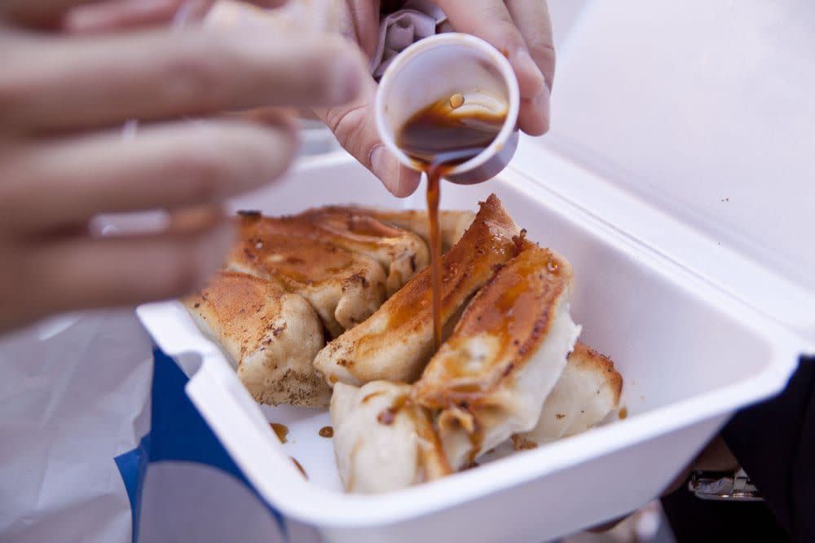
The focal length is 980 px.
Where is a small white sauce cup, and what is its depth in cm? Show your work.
Position in the image: (443, 81)
Edge pixels: (393, 60), (517, 137)
Apparent span = sqrt((517 - 393)^2 + (137 - 60)^2) = 146 px
Real span ≈ 5.1 cm
Depth = focal length * real span / apparent span = 980 * 5.1 / 146 = 34.2 cm
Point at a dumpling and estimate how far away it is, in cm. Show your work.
Position in the image: (501, 356)
Edge pixels: (447, 459), (557, 255)
Apparent span = sqrt((557 - 447)^2 + (459 - 255)^2) = 232 px
Real span ≈ 7.6 cm
Depth = focal length * real span / apparent span = 980 * 7.6 / 232 = 32.1 cm
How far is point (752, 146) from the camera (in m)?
0.38
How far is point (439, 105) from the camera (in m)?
0.36
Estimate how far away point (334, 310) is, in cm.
39.6
